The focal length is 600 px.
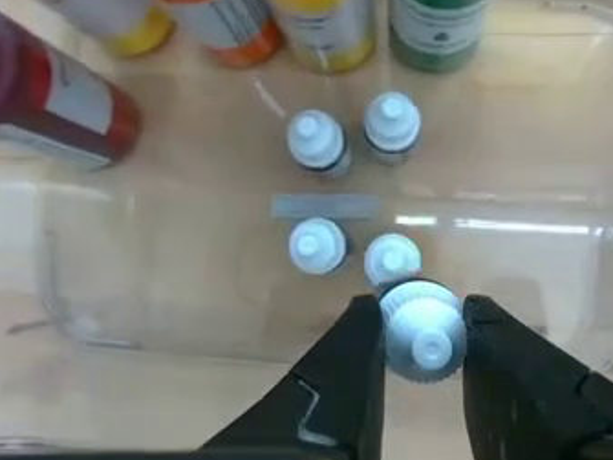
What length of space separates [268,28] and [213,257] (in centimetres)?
8.7

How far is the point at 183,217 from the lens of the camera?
236mm

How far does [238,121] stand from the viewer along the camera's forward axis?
235mm

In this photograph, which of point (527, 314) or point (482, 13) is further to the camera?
point (527, 314)

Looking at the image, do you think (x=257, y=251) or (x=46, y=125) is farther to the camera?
(x=257, y=251)

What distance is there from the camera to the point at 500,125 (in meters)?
0.22

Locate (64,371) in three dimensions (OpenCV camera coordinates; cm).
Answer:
(-9.1, 5.4, 23.9)

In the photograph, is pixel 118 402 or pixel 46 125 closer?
pixel 46 125

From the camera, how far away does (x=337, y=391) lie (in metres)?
0.07

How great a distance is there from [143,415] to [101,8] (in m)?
0.14

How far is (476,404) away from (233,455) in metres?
0.07

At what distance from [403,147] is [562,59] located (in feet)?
0.27

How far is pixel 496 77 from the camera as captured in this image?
22.1cm

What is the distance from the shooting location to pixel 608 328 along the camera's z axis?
209 mm

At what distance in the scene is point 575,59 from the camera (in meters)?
0.22

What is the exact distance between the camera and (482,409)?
8.9 centimetres

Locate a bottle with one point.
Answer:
(427, 327)

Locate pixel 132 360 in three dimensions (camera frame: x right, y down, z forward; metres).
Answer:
(-0.065, 0.050, 0.235)
